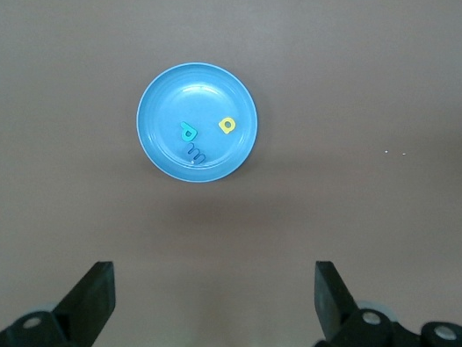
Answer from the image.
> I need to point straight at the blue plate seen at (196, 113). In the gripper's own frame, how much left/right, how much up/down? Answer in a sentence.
The in-plane displacement from the gripper axis to the blue plate seen at (196, 113) amounts to 59 mm left and 70 mm up.
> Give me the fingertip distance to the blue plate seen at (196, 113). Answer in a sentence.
The blue plate seen at (196, 113) lies roughly 424 mm from the fingertips.
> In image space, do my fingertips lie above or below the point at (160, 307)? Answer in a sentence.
The fingertips appear above the point at (160, 307) in the photo.
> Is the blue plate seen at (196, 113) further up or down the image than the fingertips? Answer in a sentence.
The blue plate seen at (196, 113) is further up in the image.
